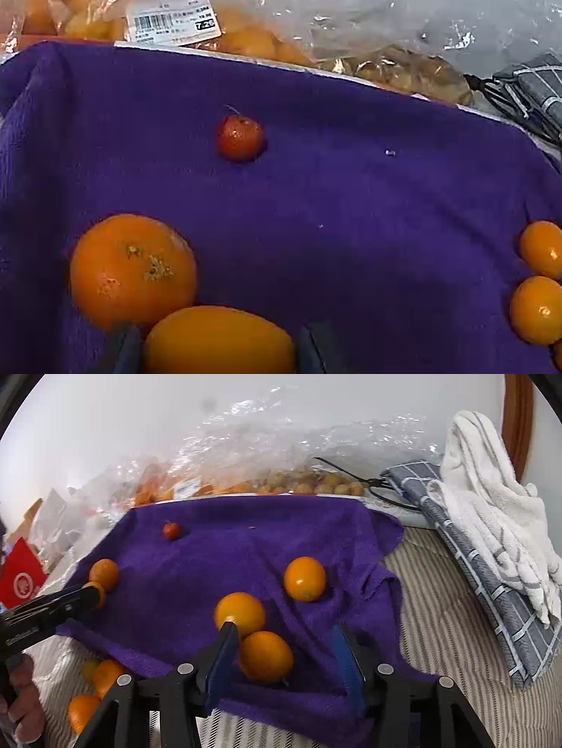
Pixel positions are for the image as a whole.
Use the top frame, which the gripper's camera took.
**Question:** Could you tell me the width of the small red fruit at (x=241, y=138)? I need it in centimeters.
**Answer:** 2.4 cm

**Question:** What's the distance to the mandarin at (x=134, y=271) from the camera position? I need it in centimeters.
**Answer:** 13.3 cm

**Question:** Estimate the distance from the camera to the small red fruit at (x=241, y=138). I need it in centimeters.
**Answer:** 22.0 cm

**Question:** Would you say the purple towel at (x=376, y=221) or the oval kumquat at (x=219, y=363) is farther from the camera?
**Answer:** the purple towel

